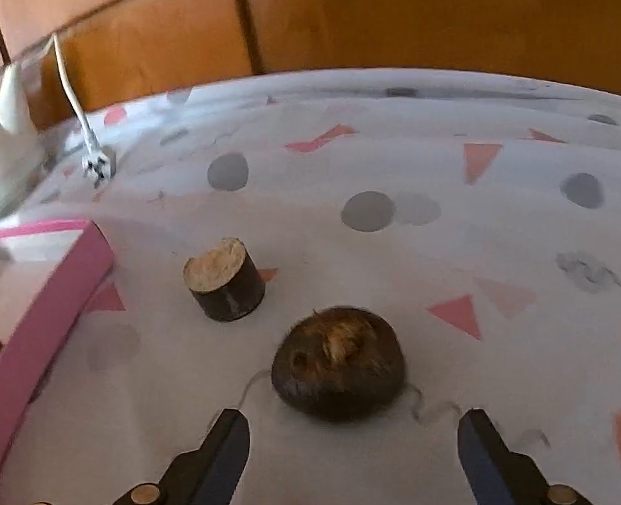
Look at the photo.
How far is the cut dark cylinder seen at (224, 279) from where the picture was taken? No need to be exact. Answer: 0.17 m
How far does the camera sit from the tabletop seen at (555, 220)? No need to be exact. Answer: 0.19 m
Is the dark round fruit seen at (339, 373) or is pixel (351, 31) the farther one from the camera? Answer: pixel (351, 31)
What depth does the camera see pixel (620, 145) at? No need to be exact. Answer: 0.24 m
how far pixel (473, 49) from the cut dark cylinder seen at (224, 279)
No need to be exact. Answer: 0.31 m
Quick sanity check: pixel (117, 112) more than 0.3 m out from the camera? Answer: yep
